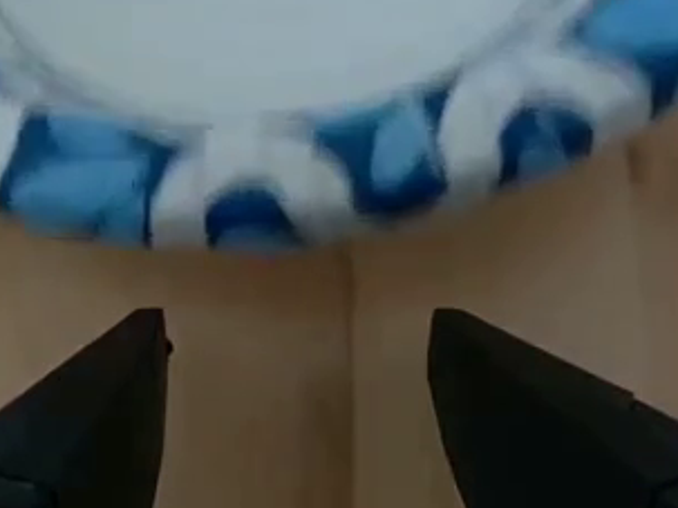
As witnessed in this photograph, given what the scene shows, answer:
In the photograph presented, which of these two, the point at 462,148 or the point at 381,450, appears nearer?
the point at 462,148

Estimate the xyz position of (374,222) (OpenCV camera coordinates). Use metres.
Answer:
(0.004, -0.004, 0.094)

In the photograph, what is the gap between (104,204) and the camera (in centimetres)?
9.0

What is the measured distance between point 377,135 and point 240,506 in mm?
65

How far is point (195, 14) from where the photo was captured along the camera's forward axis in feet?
0.437

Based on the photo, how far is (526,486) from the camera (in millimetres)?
82

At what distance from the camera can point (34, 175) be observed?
0.090 meters

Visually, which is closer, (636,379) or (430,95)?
(430,95)

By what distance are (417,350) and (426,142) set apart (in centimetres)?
4.3

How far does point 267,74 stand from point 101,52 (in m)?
0.032

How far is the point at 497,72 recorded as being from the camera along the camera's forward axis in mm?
97

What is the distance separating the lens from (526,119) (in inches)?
3.74

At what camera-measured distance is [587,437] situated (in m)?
0.072

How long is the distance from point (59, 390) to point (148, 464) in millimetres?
23

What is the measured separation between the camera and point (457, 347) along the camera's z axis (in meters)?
0.097

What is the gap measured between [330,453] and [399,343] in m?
0.021

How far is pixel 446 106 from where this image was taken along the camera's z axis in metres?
0.095

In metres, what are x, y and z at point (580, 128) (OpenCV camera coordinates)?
(0.030, -0.016, 0.096)

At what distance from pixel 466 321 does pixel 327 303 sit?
3.0cm

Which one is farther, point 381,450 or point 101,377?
point 381,450

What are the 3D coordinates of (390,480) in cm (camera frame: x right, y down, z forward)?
(0.8, 3.6, 12.0)
